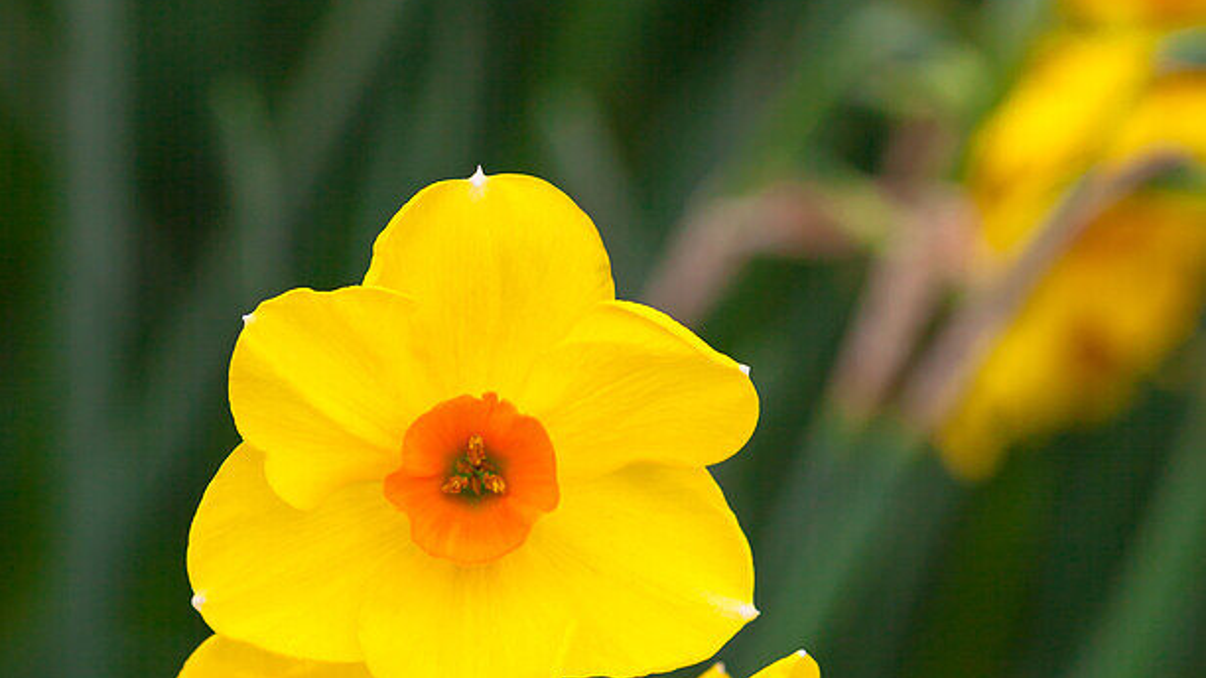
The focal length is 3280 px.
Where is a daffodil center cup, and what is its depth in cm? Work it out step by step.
Position in the image: (473, 477)
Edges: (424, 550), (519, 410)
Span in pixels = √((519 − 424)² + (550 − 410)²) = 169 px
True span ≈ 1.2 cm
Depth = focal length × true span ÷ span in pixels = 3280 × 1.2 ÷ 169 = 23.3 cm
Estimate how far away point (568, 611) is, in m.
0.23
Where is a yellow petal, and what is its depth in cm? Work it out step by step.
Position in the image: (493, 276)
Edges: (389, 225), (580, 318)
Span in pixels = √((580 − 389)² + (318 − 225)²) = 212 px
True span ≈ 1.5 cm
Depth = focal length × true span ÷ span in pixels = 3280 × 1.5 ÷ 212 = 23.2 cm
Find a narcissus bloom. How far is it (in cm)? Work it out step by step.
Position in the image: (475, 474)
Edges: (211, 625), (706, 347)
Span in pixels = √((706 − 211)² + (625 − 347)²) = 568 px
True span ≈ 4.0 cm
Depth = focal length × true span ÷ span in pixels = 3280 × 4.0 ÷ 568 = 23.1 cm
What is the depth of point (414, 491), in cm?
23.8
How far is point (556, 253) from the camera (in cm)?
23.3
